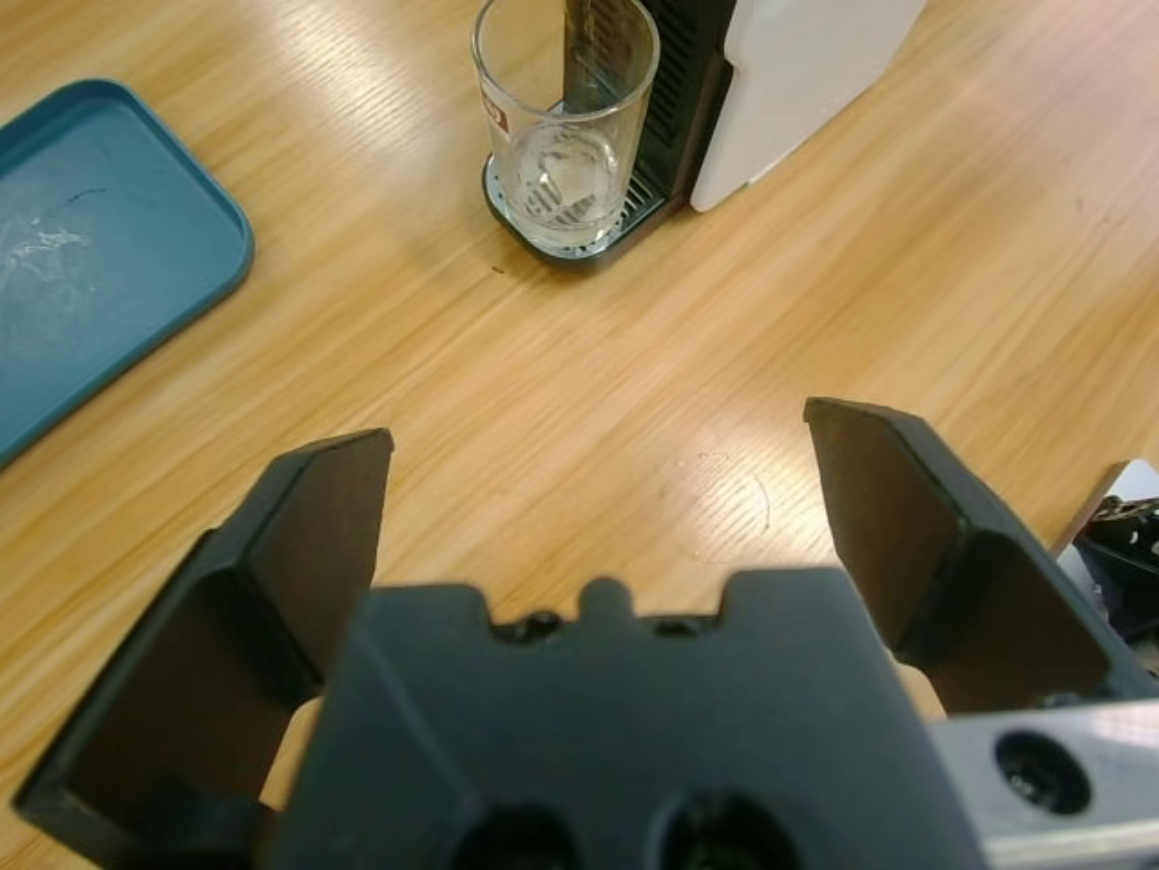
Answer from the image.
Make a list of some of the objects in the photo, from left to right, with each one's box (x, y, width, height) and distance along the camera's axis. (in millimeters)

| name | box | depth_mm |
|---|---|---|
| blue tray | [0, 80, 254, 386] | 285 |
| clear glass cup | [473, 0, 186, 252] | 283 |
| black and white coffee machine | [484, 0, 440, 270] | 228 |

